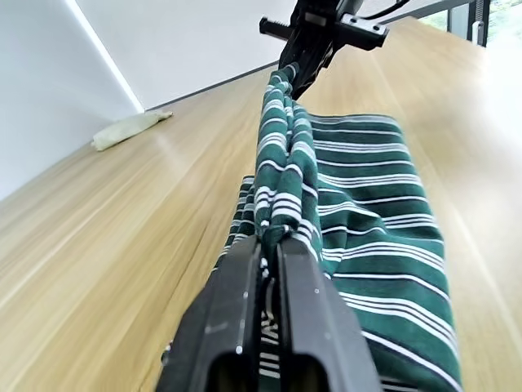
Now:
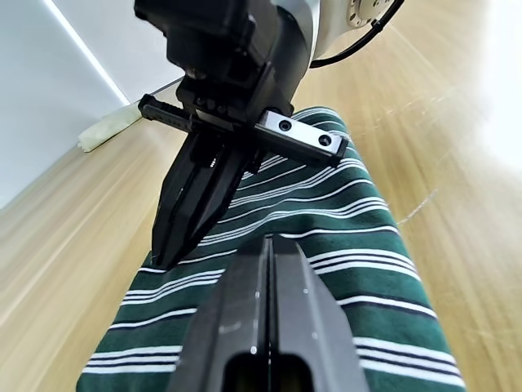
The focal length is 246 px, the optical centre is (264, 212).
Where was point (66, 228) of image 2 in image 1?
[76, 218]
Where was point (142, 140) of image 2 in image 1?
[153, 147]
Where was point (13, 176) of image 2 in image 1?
[24, 166]
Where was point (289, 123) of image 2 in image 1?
moved
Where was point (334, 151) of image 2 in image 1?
moved
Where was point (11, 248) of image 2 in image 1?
[20, 232]
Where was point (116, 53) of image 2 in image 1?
[136, 63]
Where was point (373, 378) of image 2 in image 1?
on the gripper
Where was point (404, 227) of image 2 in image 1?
hidden
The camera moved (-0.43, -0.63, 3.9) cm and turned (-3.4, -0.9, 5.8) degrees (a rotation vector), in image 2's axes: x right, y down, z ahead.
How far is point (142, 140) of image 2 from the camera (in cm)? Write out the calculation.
Same point in image 1: (153, 147)
Lens distortion: small
With the camera's turn undone = (153, 147) rotated by (3.4, 0.9, -5.8) degrees = (149, 143)
Parallax in x = 149 - 142 = 7 px, too small to triangulate
Depth ≈ 48.0 cm
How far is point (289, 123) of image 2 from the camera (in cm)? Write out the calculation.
Same point in image 1: it moved, so can't triangulate
Depth ≈ 12.6 cm
